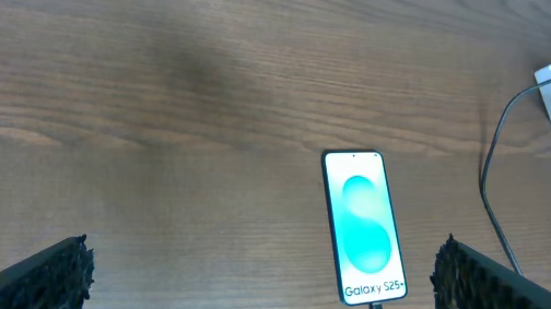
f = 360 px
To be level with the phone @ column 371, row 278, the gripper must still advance 18.8 cm.
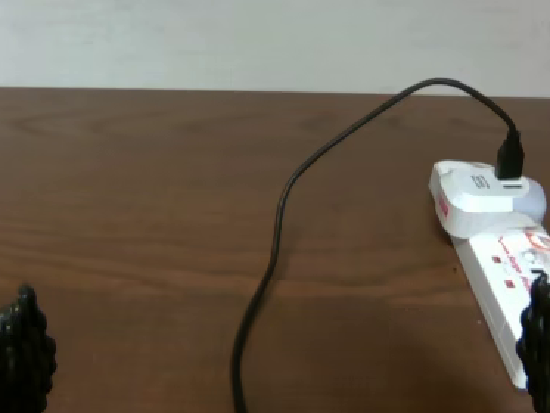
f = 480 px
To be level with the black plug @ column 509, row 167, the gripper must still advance 23.3 cm.
